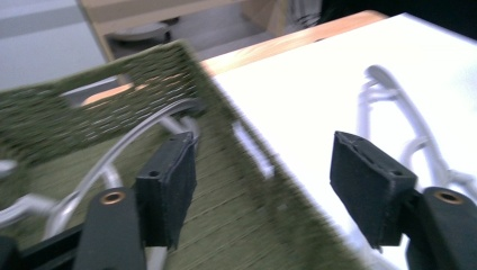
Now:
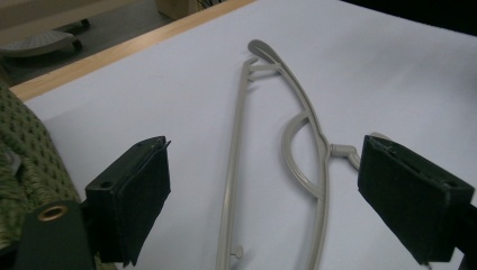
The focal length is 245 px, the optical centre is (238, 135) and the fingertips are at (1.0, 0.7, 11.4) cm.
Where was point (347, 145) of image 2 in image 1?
[464, 173]
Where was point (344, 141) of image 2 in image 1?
[463, 169]
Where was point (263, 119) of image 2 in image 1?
[382, 137]
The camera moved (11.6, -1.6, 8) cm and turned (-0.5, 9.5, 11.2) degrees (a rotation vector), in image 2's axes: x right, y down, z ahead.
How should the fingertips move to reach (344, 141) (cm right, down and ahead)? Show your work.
Same point in image 1: (463, 169)
Lens distortion: small
Without the rotation = (463, 169) rotated by (0.5, -9.5, -11.2) degrees = (399, 128)
Disparity in x = 399 - 344 = 55 px
Pixels from centre = 399 - 238 = 161 px
Depth = (focal length × move right - pixels from centre × move ahead) / disparity = (245 × 11.6 - 161 × 8) / 55 = (2842 - 1288) / 55 = 1554 / 55 = 28.3 cm
Right of the camera = (x - centre x) × depth / focal length = (344 - 238) × 28.3 / 245 = 12.2 cm
Down from the camera = (y - centre y) × depth / focal length = (141 - 135) × 28.3 / 245 = 0.7 cm
From the fingertips = (right, down, depth) - fingertips = (12.2, 0.7, 28.3) - (1.0, 0.7, 11.4) = (11.2, 0.0, 16.9) cm
Between the fingers? no
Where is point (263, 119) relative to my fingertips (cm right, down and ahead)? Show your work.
Same point in image 1: (382, 137)
Lens distortion: small
Without the rotation = (382, 137) rotated by (0.5, -9.5, -11.2) degrees = (330, 113)
Disparity in x = 330 - 263 = 67 px
Pixels from centre = 330 - 238 = 92 px
Depth = (focal length × move right - pixels from centre × move ahead) / disparity = (245 × 11.6 - 92 × 8) / 67 = (2842 - 736) / 67 = 2106 / 67 = 31.4 cm
Right of the camera = (x - centre x) × depth / focal length = (263 - 238) × 31.4 / 245 = 3.2 cm
Down from the camera = (y - centre y) × depth / focal length = (119 - 135) × 31.4 / 245 = -2.1 cm
From the fingertips = (right, down, depth) - fingertips = (3.2, -2.1, 31.4) - (1.0, 0.7, 11.4) = (2.2, -2.8, 20.0) cm
Between the fingers? no
